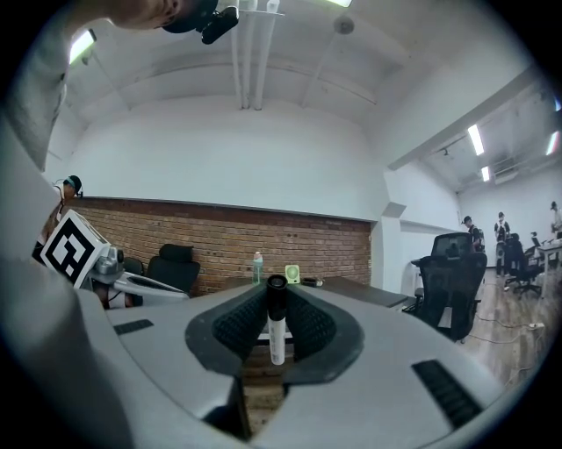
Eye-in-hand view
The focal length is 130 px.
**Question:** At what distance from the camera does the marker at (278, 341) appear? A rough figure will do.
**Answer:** About 0.1 m from the camera.

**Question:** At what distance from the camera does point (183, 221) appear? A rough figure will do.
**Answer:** About 1.2 m from the camera.

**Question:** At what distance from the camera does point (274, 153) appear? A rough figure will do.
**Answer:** About 1.4 m from the camera.

